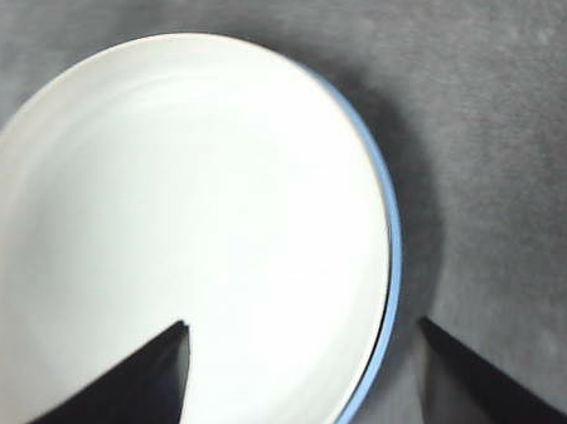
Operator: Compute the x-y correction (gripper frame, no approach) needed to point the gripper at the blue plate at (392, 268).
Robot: 32 mm to the right, 22 mm down
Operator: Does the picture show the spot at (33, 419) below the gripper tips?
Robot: yes
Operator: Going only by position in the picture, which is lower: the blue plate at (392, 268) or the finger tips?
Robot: the finger tips
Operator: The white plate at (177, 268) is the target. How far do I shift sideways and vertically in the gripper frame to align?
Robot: 56 mm to the left, 50 mm down
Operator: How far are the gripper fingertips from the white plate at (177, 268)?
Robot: 146 mm
